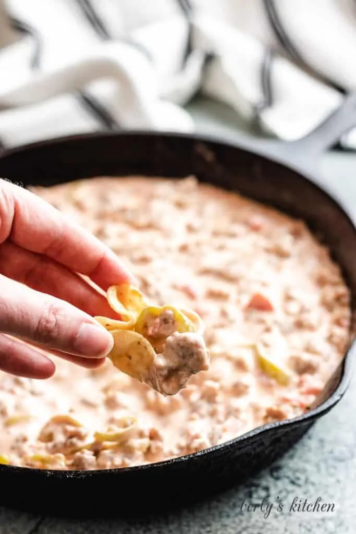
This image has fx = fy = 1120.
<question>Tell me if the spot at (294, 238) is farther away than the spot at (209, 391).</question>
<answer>yep</answer>
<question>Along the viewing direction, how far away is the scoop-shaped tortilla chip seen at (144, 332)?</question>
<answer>18.5 in, roughly.</answer>
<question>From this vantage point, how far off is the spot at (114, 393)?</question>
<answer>Approximately 21.2 in.</answer>
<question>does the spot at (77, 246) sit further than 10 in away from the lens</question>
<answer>yep</answer>
